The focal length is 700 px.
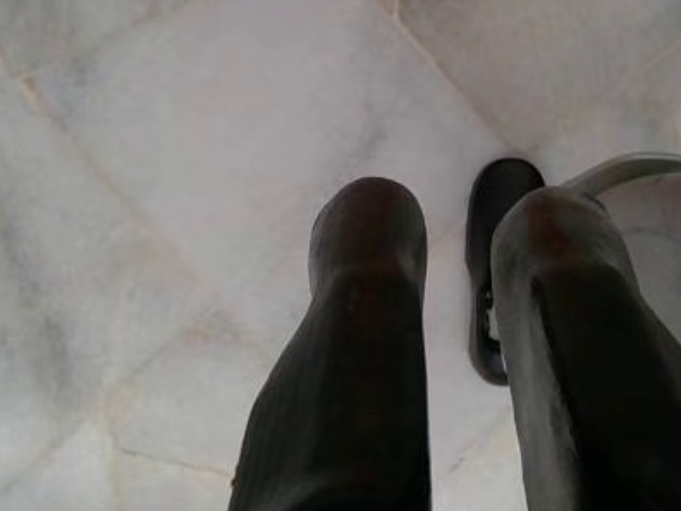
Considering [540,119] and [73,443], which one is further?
[73,443]

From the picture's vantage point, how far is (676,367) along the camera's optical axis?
6.4 centimetres

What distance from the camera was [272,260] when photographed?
2.136 feet

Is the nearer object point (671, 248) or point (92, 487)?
point (671, 248)

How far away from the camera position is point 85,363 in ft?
2.256

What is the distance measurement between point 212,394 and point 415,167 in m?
0.282

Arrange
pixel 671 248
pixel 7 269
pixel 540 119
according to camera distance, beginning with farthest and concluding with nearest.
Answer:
pixel 7 269 → pixel 540 119 → pixel 671 248

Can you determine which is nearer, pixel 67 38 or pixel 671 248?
pixel 671 248

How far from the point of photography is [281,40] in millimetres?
628

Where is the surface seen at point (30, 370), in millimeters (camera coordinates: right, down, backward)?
(-291, 107, -697)

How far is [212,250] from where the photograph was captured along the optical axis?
65.8cm

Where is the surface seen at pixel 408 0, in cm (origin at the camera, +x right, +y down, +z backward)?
(6.1, -22.9, -61.0)

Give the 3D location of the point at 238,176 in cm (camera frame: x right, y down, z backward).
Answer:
(-9.3, -7.3, -64.7)

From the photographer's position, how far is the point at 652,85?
59.2 cm

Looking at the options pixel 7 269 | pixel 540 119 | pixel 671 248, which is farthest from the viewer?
pixel 7 269

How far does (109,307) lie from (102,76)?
0.214 m

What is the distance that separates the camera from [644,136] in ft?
1.960

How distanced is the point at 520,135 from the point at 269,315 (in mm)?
282

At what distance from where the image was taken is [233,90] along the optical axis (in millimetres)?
639

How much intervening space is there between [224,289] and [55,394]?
192mm

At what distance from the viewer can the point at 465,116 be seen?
2.017 ft

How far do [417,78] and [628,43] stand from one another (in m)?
0.193

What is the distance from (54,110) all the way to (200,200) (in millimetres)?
161
